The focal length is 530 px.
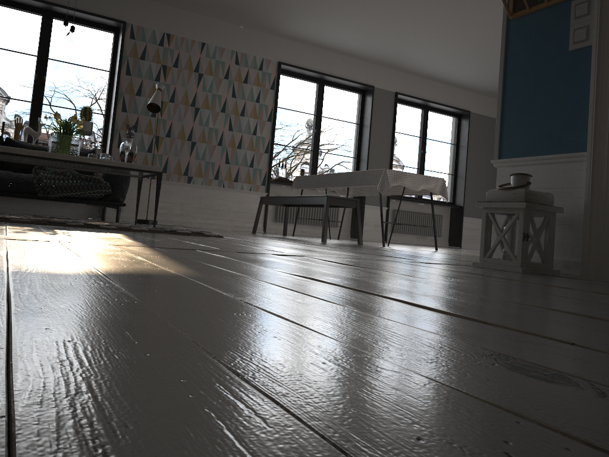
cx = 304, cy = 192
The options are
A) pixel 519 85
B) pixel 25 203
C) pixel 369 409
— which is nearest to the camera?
pixel 369 409

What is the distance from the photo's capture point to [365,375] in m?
0.44

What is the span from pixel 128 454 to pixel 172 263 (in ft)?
3.69

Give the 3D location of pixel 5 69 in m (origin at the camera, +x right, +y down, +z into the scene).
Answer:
(-18.89, -7.75, 33.26)

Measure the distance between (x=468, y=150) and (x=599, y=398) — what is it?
10130 millimetres

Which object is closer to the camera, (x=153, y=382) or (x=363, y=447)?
(x=363, y=447)

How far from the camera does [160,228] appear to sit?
12.6 feet

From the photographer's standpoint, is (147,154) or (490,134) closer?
(147,154)

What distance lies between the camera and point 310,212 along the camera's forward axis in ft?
28.0

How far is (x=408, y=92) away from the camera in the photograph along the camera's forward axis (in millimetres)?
9359

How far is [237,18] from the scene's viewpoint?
7486 mm

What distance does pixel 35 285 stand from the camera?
784mm

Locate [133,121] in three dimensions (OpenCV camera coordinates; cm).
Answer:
(-228, -94, 700)

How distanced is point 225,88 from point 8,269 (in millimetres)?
6954

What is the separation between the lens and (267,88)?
26.2ft

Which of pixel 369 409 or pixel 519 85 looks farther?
pixel 519 85

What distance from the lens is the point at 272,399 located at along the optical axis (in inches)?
14.2

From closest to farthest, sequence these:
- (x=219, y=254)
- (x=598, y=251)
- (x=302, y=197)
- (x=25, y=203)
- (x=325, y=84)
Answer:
(x=219, y=254) < (x=598, y=251) < (x=302, y=197) < (x=25, y=203) < (x=325, y=84)

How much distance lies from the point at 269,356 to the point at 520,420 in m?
0.21

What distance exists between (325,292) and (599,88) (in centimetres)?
210

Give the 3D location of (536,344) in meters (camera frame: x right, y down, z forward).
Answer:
(0.29, 0.19, 0.65)

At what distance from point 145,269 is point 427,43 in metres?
7.42

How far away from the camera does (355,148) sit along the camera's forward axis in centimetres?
908
